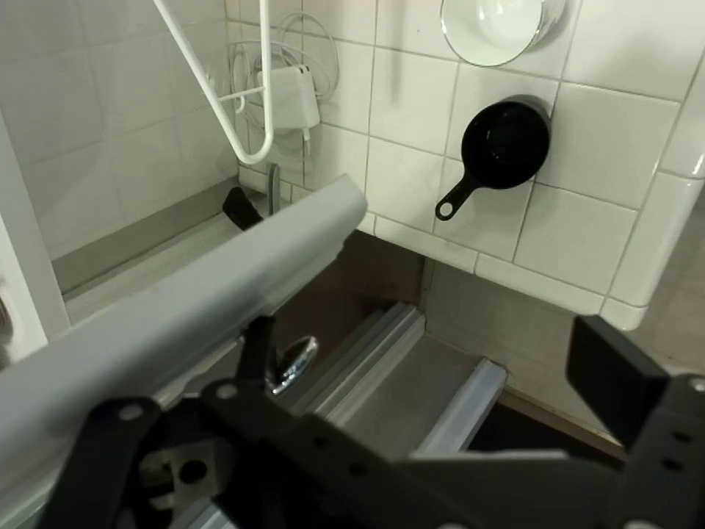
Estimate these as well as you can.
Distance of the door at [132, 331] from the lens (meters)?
0.122 meters
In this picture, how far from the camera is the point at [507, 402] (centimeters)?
209.8 centimeters
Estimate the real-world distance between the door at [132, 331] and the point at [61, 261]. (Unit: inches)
25.4 inches
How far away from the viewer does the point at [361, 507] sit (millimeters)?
76 millimeters
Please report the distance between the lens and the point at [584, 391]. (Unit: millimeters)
155 millimeters
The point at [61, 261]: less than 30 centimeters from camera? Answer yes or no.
no
